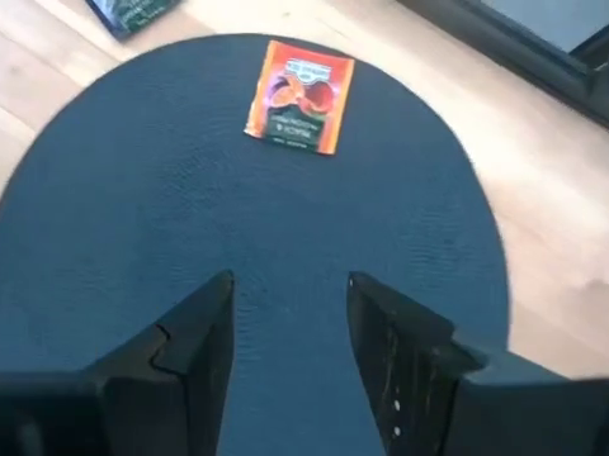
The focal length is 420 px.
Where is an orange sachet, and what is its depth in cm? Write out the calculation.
Location: (303, 82)
Opposite edges: (288, 145), (311, 50)
Size in pixels = √((311 − 288)² + (145 − 50)²) = 98 px
Real size ≈ 7.6 cm
Depth = focal length × real size ÷ size in pixels = 420 × 7.6 ÷ 98 = 32.6 cm
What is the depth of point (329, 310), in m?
0.290
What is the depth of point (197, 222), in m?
0.298
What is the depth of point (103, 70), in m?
0.315
